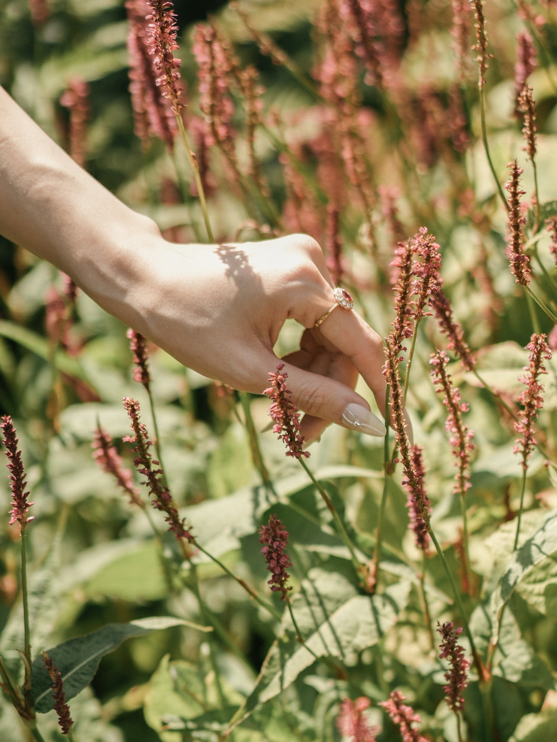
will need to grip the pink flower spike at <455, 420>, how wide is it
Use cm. 1.2 cm
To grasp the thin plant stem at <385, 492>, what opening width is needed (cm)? 0.3 cm
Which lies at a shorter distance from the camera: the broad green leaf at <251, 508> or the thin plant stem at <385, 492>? the thin plant stem
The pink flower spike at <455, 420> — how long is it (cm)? 7.2 cm
